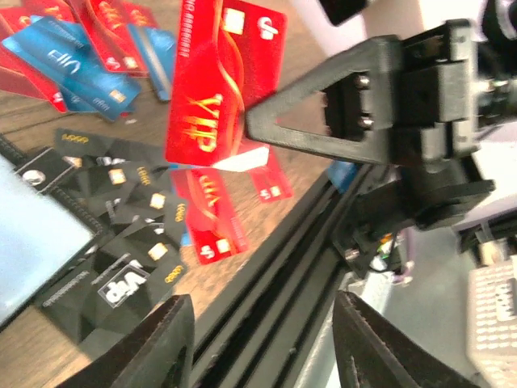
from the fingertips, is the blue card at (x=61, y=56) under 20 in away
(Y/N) Y
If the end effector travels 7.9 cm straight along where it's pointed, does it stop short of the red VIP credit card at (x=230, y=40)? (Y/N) Y
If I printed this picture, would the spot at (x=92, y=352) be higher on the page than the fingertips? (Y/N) N
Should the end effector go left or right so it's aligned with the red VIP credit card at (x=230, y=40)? Left
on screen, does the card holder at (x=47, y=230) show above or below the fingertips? Above
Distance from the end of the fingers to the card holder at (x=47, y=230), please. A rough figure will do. Approximately 0.16 m
